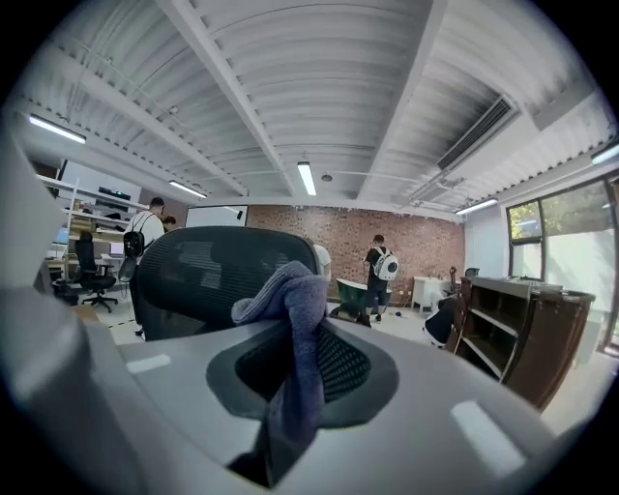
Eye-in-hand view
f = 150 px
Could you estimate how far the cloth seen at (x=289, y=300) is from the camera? About 9.1 centimetres
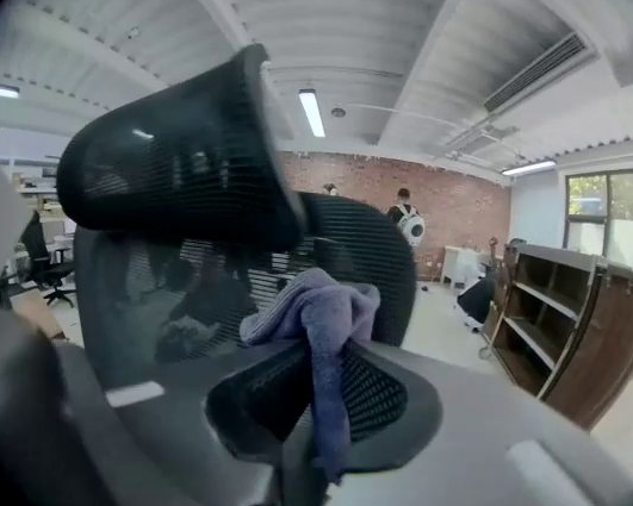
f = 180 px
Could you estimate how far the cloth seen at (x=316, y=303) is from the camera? About 9.3 centimetres
